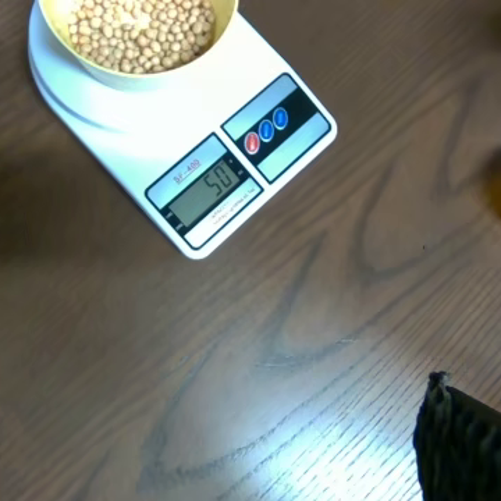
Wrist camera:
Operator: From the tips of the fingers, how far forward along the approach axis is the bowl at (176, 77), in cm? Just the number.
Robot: 22.5
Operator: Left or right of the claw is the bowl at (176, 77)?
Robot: left
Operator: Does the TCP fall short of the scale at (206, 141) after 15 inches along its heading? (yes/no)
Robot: No.
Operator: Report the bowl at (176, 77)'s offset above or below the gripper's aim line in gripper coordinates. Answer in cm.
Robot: up: 4.6
